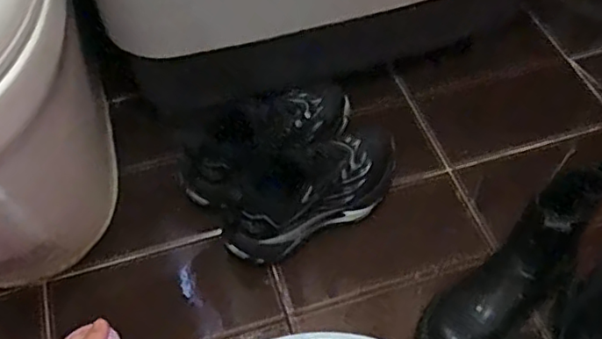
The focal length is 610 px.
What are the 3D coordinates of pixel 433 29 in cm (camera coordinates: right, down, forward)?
(22.0, -23.3, 102.0)

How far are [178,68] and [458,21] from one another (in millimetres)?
486

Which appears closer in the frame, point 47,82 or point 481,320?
point 47,82

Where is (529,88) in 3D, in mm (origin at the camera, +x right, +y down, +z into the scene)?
(374, -133, 1005)

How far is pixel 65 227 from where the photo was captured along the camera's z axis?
0.751 meters

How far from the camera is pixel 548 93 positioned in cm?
101.3

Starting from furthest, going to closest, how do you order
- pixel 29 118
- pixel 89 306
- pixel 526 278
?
pixel 89 306
pixel 526 278
pixel 29 118

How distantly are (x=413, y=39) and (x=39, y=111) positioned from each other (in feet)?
2.103

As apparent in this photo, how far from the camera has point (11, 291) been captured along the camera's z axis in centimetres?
84.9

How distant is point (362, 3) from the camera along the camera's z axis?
0.860 meters

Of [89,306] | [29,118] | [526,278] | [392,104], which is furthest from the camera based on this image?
[392,104]

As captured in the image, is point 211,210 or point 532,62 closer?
point 211,210

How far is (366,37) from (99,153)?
44.0 centimetres

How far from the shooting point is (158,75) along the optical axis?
2.769 feet

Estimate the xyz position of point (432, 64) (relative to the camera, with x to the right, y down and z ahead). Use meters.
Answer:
(0.221, -0.176, 1.032)

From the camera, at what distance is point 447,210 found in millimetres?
922

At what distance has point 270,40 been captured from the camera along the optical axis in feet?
2.810

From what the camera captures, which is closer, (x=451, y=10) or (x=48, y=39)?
(x=48, y=39)

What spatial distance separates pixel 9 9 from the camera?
0.502m

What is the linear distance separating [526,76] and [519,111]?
0.056 meters

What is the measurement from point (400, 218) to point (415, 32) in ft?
1.034

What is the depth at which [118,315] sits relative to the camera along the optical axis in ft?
2.718

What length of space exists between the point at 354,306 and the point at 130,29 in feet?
1.534
